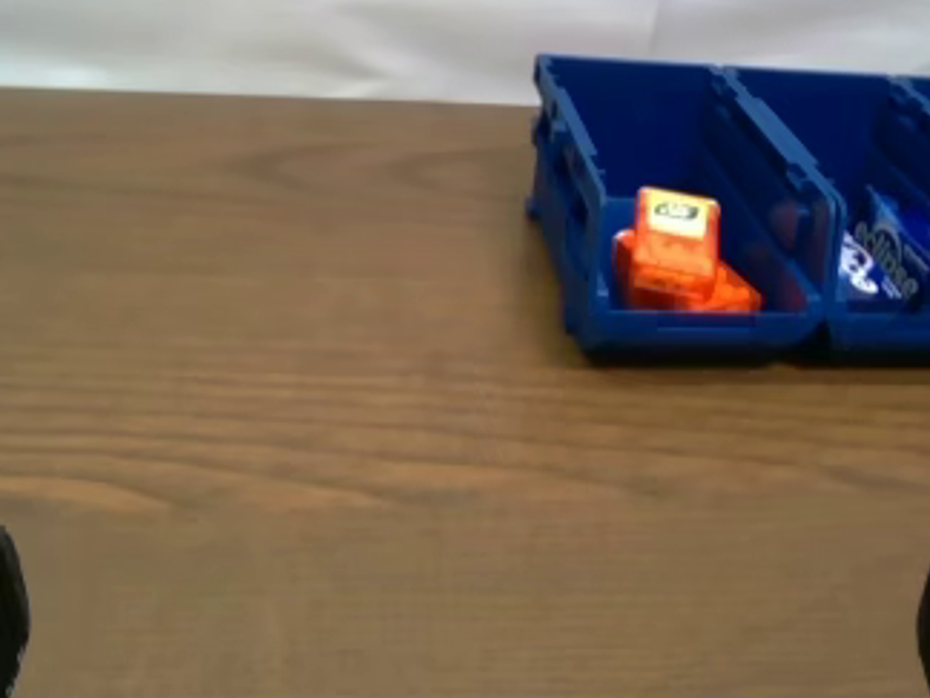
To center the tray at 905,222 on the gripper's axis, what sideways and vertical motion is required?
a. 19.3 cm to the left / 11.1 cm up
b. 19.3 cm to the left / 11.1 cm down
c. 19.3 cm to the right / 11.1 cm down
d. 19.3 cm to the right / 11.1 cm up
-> c
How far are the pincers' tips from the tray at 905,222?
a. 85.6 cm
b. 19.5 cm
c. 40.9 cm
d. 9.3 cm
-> c
